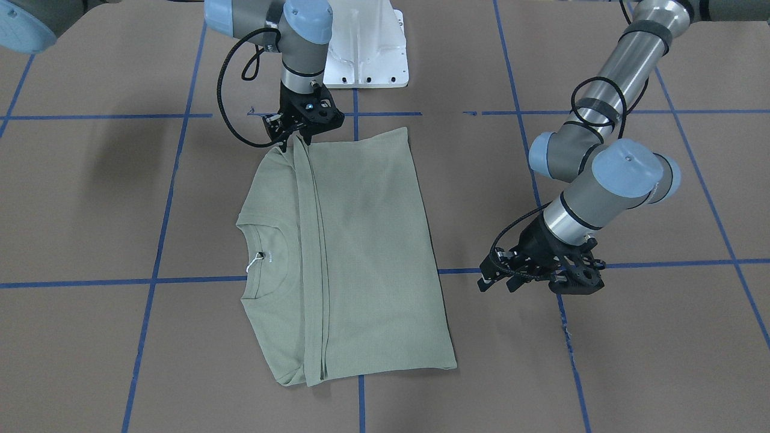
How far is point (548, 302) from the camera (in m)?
0.829
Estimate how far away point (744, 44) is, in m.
1.159
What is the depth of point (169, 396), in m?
0.726
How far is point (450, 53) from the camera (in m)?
1.097
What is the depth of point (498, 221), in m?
0.893
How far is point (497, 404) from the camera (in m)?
0.746
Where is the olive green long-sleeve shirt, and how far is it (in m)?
(341, 273), 0.825 m
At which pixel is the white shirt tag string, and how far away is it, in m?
(256, 257), 0.834 m
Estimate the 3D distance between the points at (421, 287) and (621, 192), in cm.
40.6
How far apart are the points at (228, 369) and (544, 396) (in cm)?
57.2
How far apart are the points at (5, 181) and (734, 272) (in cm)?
155.7
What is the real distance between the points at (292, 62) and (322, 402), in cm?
58.7
